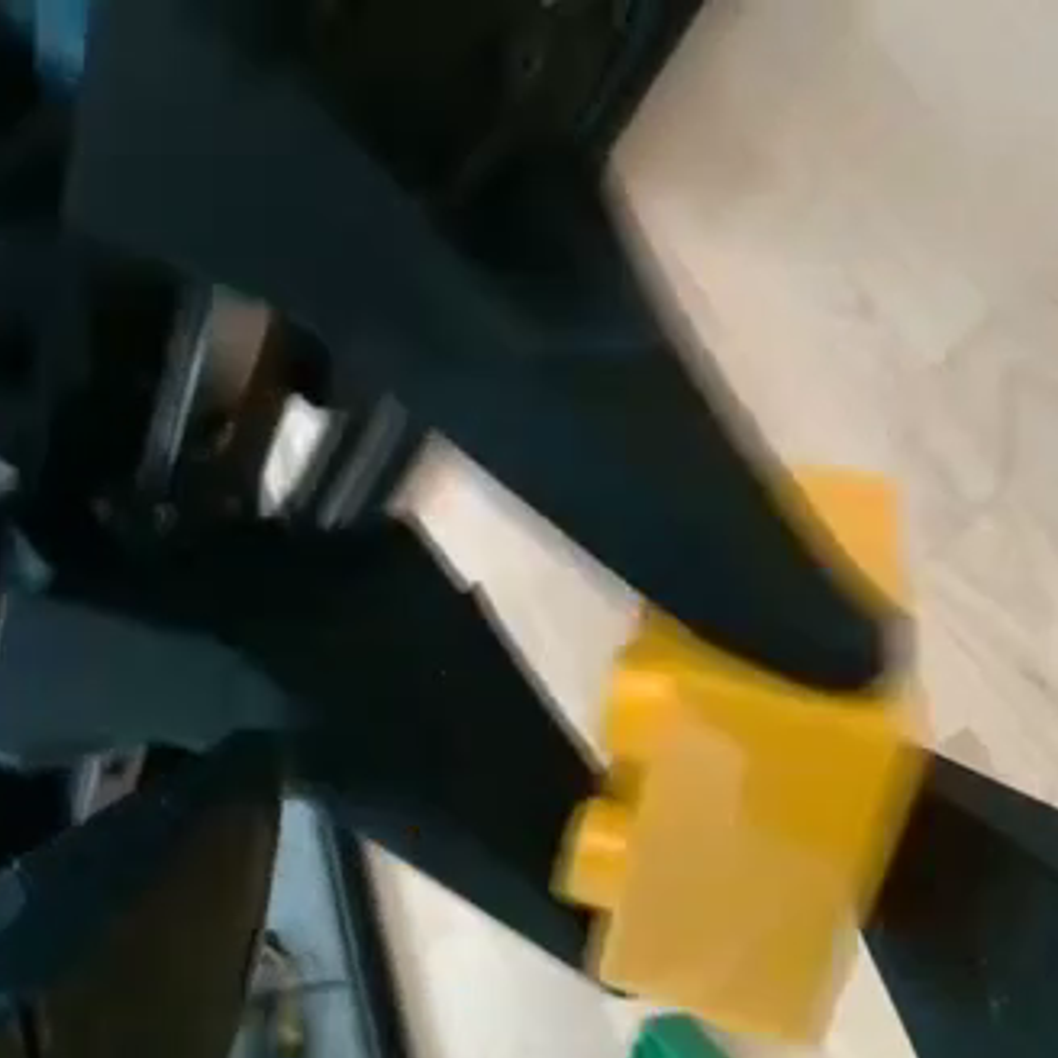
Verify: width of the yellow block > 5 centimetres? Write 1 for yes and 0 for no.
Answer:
0
